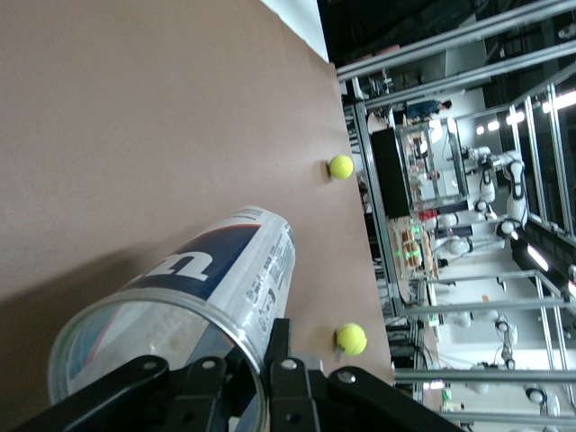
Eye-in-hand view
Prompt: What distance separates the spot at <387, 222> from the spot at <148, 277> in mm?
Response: 1868

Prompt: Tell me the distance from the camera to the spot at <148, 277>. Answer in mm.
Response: 134

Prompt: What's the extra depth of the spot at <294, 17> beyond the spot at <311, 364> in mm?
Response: 761

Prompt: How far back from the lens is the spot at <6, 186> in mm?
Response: 222

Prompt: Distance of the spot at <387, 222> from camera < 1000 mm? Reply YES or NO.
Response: NO

